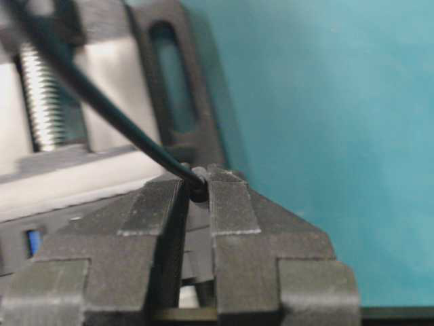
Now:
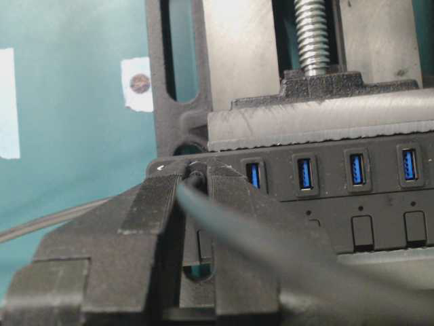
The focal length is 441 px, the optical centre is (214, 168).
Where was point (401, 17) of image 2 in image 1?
[137, 91]
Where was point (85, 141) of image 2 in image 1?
out of view
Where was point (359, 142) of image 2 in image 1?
[81, 207]
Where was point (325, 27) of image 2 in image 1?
[57, 108]
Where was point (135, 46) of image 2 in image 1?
out of view
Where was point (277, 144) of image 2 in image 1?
[11, 219]
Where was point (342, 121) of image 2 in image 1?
[66, 190]
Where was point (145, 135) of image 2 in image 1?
out of view
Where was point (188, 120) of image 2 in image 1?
out of view
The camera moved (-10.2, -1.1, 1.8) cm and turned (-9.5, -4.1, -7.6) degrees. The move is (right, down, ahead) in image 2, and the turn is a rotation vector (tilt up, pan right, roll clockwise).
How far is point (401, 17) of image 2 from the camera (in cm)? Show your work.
Match in image 1: (137, 91)
Lens distortion: small
Corrected for the turn = (137, 91) rotated by (9.5, 4.1, 7.6) degrees = (183, 6)
Shift in x = 183 - 401 = -218 px
Pixels from centre = 183 - 214 = -31 px
Depth = (focal length · move right - pixels from centre · move ahead) / shift = (441 · (-10.2) - (-31) · 1.8) / (-218) = (-4498.2 - (-55.8)) / (-218) = -4442.4 / (-218) = 20.4 cm
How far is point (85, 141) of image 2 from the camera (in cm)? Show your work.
Match in image 1: out of view, so can't triangulate
Estimated depth ≈ 24.1 cm
